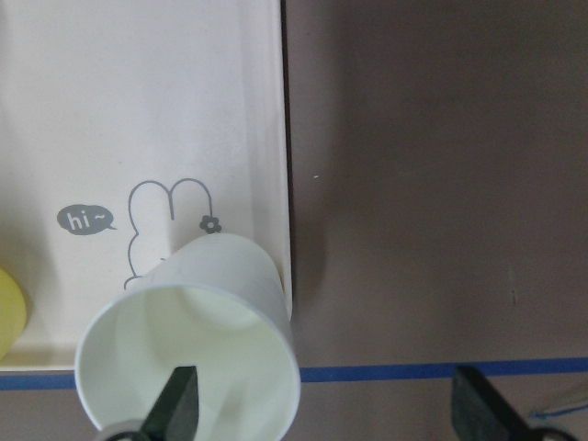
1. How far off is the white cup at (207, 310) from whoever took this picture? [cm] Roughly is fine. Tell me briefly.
Roughly 23 cm from the viewpoint.
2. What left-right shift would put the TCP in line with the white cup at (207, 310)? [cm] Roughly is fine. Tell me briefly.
6 cm left, roughly.
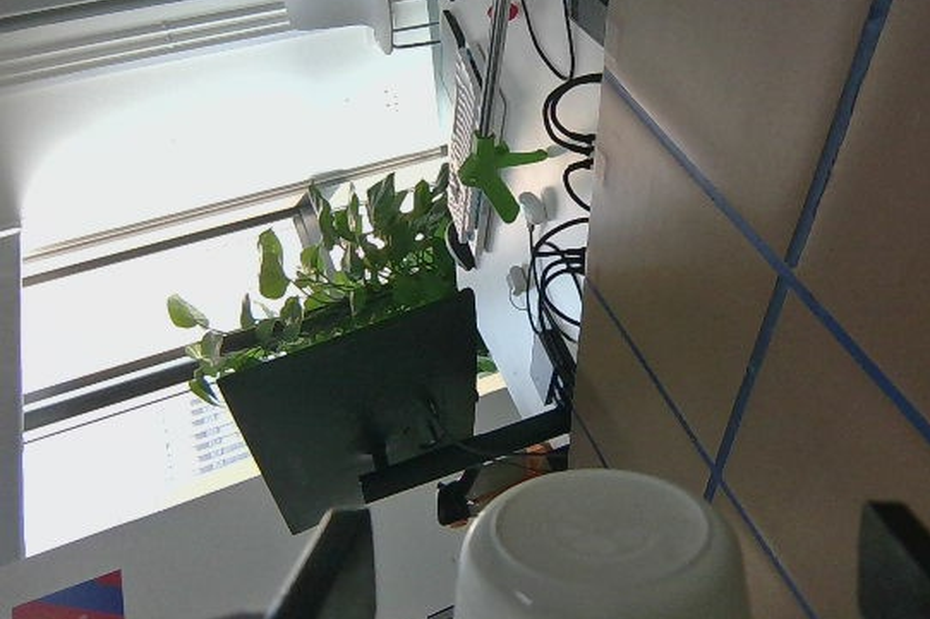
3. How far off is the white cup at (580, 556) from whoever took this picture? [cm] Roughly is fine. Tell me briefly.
Roughly 16 cm from the viewpoint.
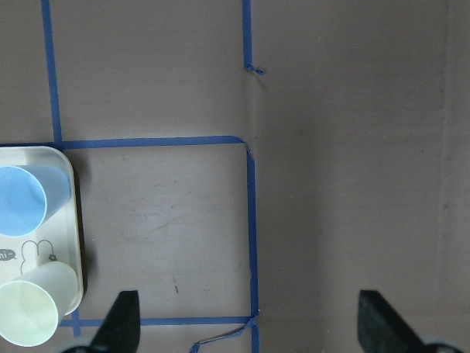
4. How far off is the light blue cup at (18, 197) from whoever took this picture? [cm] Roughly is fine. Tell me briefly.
Roughly 44 cm from the viewpoint.
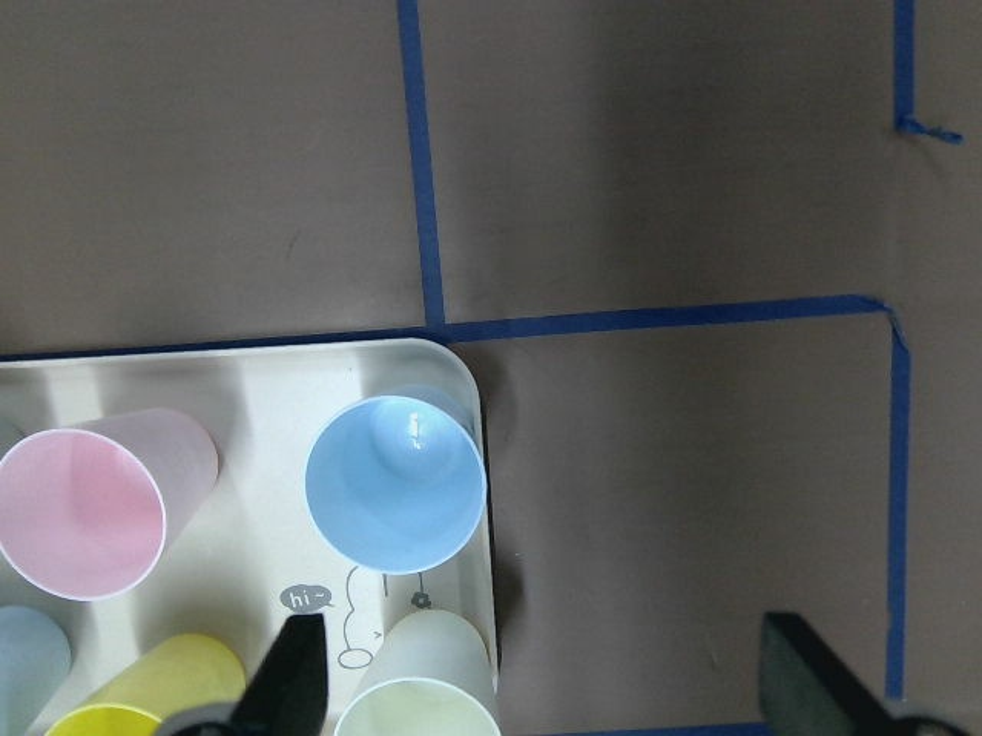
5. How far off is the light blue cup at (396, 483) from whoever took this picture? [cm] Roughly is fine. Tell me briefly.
Roughly 37 cm from the viewpoint.
